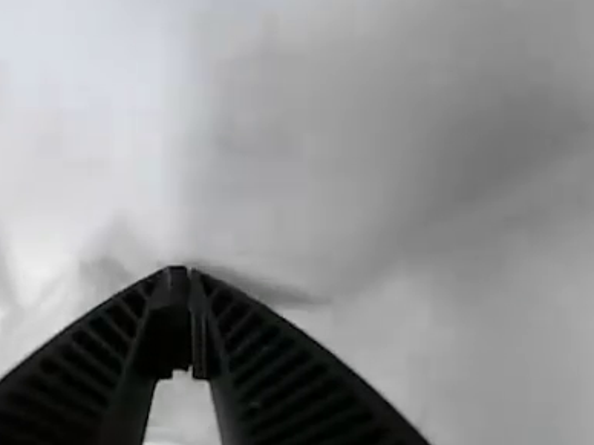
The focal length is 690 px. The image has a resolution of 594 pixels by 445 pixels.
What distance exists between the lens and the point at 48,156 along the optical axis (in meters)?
0.128

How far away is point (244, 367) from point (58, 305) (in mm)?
63

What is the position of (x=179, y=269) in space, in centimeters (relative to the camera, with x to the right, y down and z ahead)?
(-2.2, 0.9, 13.1)

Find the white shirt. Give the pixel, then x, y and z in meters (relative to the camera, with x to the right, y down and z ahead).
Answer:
(280, 58), at (-0.003, -0.029, 0.122)

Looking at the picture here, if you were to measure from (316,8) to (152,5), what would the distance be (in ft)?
0.092

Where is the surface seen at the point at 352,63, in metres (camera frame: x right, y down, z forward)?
(0.010, -0.028, 0.124)

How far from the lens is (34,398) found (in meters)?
0.092

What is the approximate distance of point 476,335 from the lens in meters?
0.161

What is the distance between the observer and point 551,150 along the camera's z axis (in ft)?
0.450

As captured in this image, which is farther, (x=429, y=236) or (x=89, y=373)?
(x=429, y=236)

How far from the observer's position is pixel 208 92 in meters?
0.124

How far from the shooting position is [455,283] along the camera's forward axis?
15.4 centimetres

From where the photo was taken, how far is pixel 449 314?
0.158 m

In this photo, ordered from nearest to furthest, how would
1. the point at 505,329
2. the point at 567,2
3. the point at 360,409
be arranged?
the point at 360,409 → the point at 567,2 → the point at 505,329

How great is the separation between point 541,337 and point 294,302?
54 millimetres

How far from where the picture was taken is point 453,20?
12.2 cm

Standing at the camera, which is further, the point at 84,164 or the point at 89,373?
the point at 84,164
